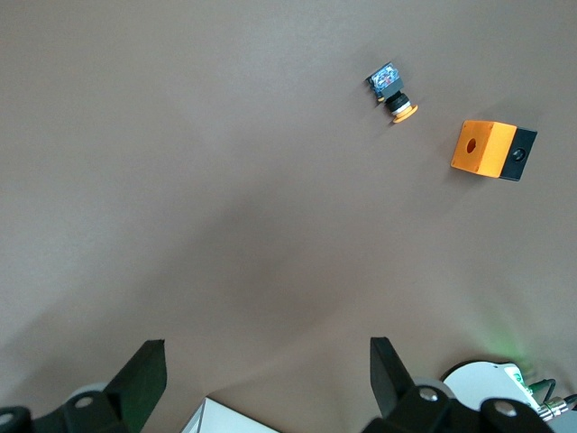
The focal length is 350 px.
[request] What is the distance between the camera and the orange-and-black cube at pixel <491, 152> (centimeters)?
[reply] 46.8 centimeters or so.
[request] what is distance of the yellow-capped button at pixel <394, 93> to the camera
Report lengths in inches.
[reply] About 19.0 inches from the camera.
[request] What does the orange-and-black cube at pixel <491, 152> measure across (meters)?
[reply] Roughly 0.095 meters.
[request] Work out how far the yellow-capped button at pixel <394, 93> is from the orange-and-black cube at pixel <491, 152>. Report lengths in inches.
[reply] Straight line: 6.0 inches.
